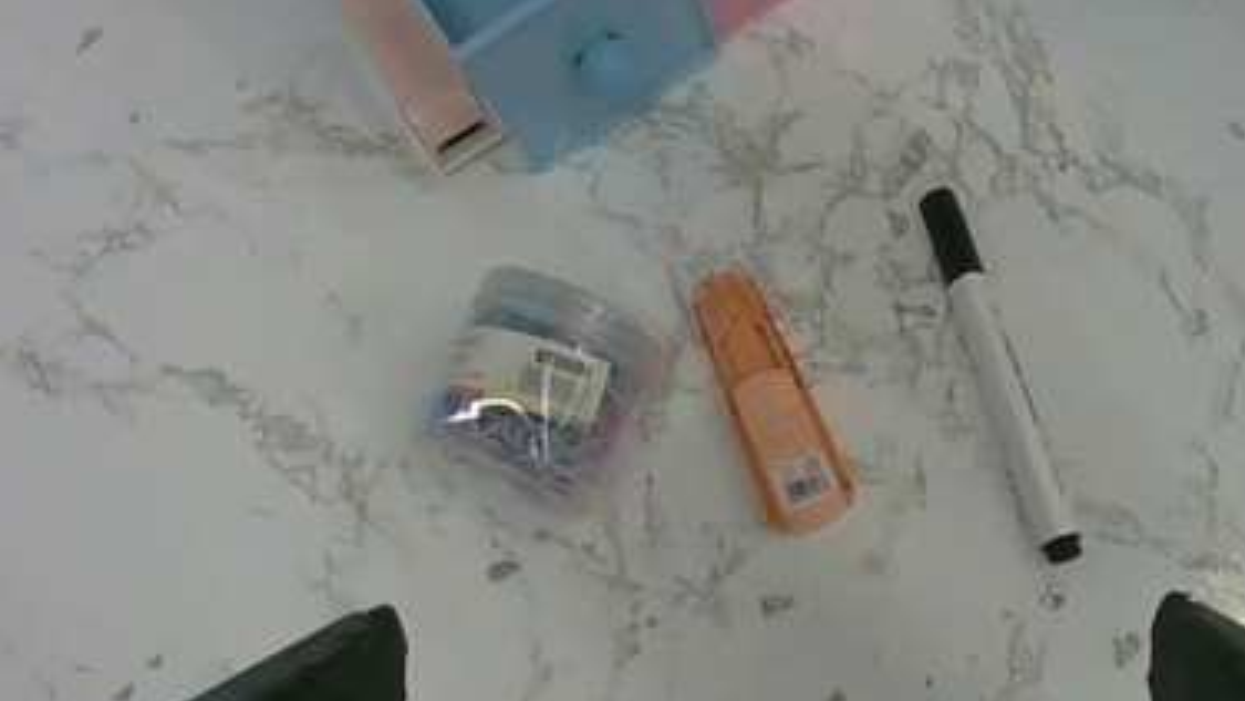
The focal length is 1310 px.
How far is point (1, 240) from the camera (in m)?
0.44
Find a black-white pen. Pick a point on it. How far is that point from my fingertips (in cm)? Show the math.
Where the fingertips would meet: pixel (771, 636), depth ≈ 14.9 cm
Black-white pen: pixel (1050, 519), depth ≈ 38.2 cm
Ahead = object depth - fingertip depth = 38.2 - 14.9 = 23.3 cm
Right of the fingertips ≈ 7.9 cm
Down from the fingertips ≈ -0.5 cm
Distance = √(ahead² + right² + down²) = √(23.3² + 7.9² + (-0.5)²) = 24.6 cm
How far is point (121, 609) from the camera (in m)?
0.41
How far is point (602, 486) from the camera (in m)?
0.41
